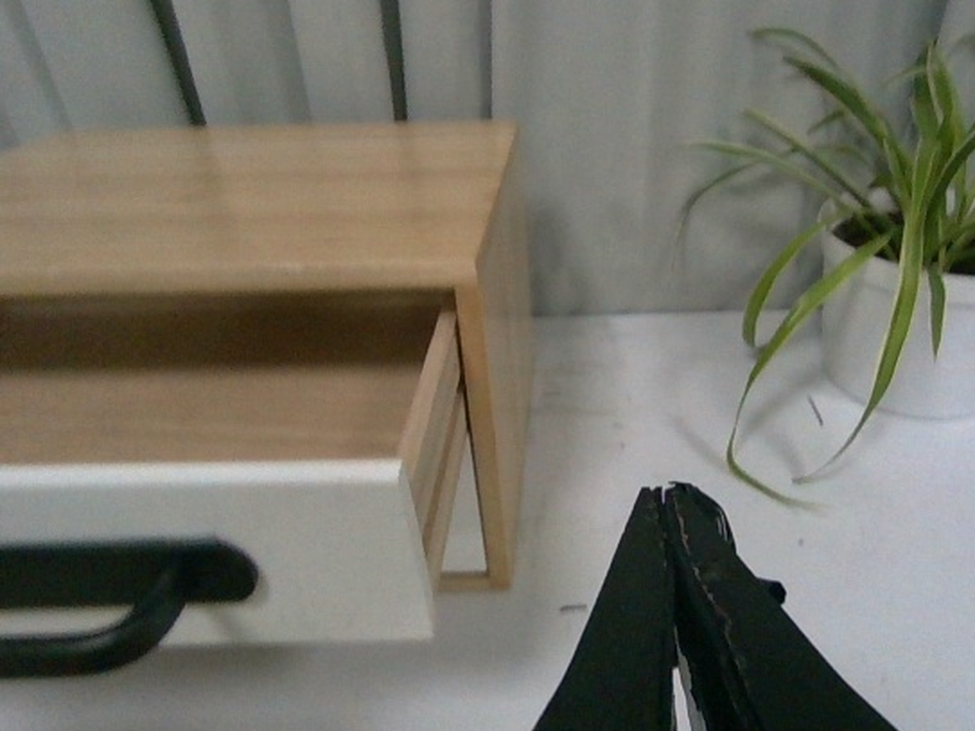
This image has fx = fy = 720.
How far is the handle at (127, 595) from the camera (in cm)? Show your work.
Real size ≈ 3.5 cm
Endpoints: (126, 542), (130, 661)
Size in pixels = √((130 - 126)² + (661 - 542)²) = 119 px
Depth = focal length · real size / size in pixels = 720 · 3.5 / 119 = 21.2 cm
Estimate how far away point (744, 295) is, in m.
0.694
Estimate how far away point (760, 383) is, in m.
0.600
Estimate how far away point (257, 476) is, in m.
0.214
